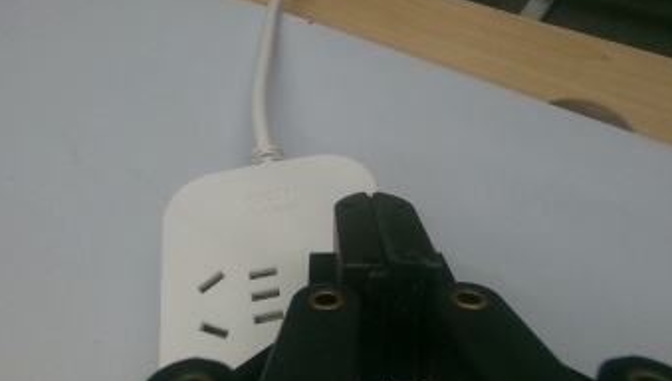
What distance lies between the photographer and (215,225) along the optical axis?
0.420 feet

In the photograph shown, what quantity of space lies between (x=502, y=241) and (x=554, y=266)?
1.9cm

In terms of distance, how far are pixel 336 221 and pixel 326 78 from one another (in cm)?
14.0

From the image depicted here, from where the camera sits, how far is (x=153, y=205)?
0.559 feet

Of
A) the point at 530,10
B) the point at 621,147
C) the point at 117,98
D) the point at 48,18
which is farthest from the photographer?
the point at 530,10

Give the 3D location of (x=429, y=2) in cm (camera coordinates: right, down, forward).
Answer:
(6.2, -12.6, 29.4)

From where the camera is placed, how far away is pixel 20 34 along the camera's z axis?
0.243 m

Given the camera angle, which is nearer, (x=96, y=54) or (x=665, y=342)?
(x=665, y=342)

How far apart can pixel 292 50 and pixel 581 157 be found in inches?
5.83

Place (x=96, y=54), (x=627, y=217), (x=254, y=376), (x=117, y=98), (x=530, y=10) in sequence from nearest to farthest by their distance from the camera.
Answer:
(x=254, y=376) < (x=627, y=217) < (x=117, y=98) < (x=96, y=54) < (x=530, y=10)

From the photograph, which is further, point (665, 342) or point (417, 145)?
point (417, 145)

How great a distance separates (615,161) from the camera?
18.4cm

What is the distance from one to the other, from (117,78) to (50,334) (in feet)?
0.440

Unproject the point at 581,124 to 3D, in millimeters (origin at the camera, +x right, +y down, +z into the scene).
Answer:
(110, -30, 197)

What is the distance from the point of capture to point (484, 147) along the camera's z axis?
18.9 cm

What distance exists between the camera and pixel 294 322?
2.60 inches

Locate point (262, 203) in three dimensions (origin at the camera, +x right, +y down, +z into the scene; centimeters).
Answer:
(-2.3, 0.4, 13.3)

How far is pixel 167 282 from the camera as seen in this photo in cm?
11.6

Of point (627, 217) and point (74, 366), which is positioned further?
point (627, 217)

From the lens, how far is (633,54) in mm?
260

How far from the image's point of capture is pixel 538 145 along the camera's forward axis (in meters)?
0.190

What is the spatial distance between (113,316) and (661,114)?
0.273 meters

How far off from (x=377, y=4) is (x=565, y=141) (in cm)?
16.3
